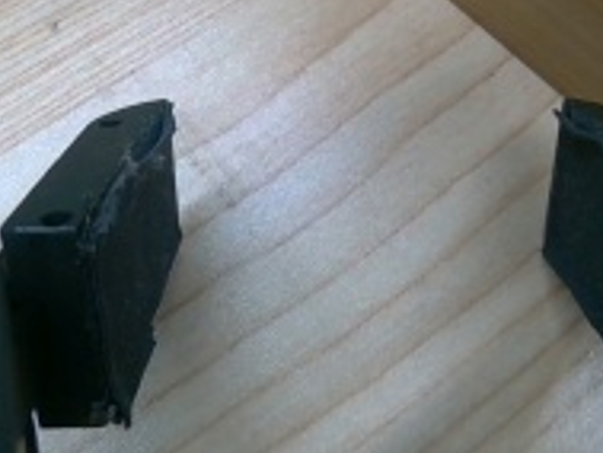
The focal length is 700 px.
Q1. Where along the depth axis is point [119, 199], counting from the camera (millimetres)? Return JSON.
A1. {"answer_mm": 74}

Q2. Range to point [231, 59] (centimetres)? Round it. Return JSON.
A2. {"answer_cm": 12}

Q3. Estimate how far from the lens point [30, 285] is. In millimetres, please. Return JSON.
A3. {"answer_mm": 68}

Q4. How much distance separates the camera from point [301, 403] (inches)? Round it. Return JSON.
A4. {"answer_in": 4}

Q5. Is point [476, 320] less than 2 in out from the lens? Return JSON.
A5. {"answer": false}

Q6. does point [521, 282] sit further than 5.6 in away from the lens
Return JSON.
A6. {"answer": false}

